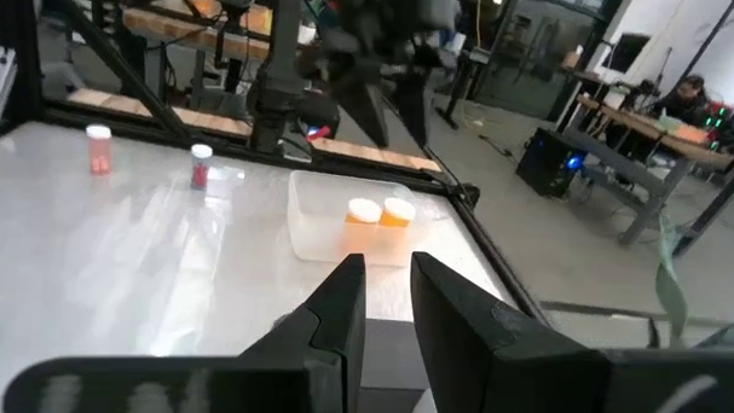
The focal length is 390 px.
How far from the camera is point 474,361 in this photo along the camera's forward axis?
2.77 inches

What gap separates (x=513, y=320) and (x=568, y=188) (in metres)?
3.876

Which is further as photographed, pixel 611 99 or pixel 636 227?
pixel 611 99

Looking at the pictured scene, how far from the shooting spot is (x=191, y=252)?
0.445 metres

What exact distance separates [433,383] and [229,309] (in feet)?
1.111

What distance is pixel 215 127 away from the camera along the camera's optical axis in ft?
2.365

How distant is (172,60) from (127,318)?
5.413 ft

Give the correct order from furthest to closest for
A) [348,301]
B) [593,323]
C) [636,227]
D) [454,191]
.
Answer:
[636,227]
[593,323]
[454,191]
[348,301]

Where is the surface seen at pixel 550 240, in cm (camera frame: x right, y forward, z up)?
(123.0, 266.6, -23.1)

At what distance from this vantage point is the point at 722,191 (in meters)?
2.797

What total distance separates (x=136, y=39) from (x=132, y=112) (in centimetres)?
109.1

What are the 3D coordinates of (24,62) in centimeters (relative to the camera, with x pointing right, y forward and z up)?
(-47.9, 53.6, 20.2)

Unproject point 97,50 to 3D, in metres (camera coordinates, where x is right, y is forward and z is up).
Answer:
(-0.387, 0.552, 0.225)

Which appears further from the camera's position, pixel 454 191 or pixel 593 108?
pixel 593 108

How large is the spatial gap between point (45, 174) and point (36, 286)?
0.208m

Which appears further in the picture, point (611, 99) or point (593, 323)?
point (611, 99)

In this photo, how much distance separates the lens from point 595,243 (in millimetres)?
2821

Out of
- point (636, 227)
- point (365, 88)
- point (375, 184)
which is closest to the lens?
point (365, 88)

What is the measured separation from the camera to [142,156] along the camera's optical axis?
1.928ft

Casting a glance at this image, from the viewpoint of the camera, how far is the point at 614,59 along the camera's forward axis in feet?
11.856

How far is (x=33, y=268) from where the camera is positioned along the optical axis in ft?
1.198

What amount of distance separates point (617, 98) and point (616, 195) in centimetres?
80.7

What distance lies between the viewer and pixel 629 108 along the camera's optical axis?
332.6 cm
